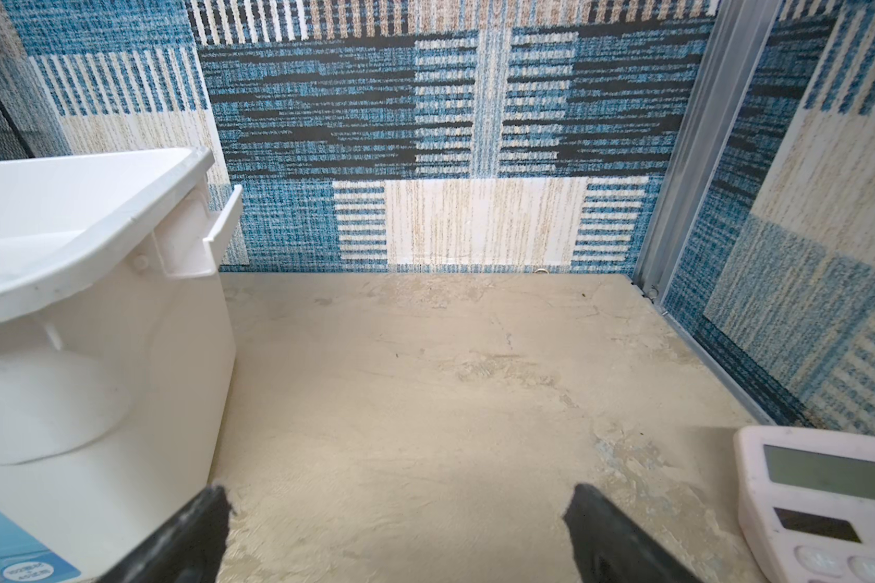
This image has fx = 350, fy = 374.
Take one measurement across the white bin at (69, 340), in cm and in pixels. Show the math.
True span ≈ 25.7 cm
Edge pixels: (72, 157), (72, 565)
Apparent span = 565 - 157 = 408 px
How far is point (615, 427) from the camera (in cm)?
26.2
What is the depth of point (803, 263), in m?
0.294
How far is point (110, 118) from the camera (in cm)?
45.2
